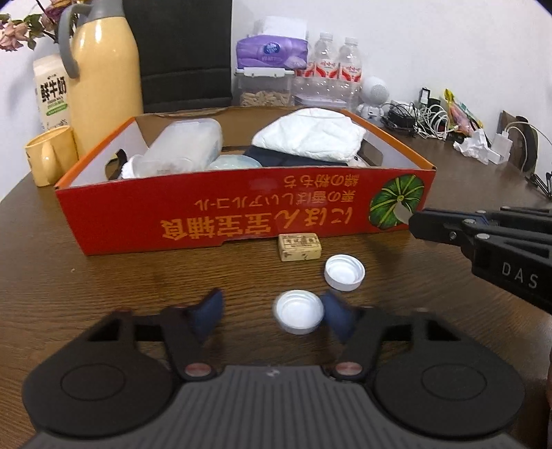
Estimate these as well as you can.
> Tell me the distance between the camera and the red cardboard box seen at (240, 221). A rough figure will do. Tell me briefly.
0.19 meters.
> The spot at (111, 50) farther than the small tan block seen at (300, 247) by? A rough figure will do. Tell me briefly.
Something like 0.06 meters.
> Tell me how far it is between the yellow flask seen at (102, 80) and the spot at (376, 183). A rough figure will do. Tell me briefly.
Estimated: 0.40 meters.
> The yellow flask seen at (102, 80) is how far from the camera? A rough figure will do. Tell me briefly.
Looks like 0.28 meters.
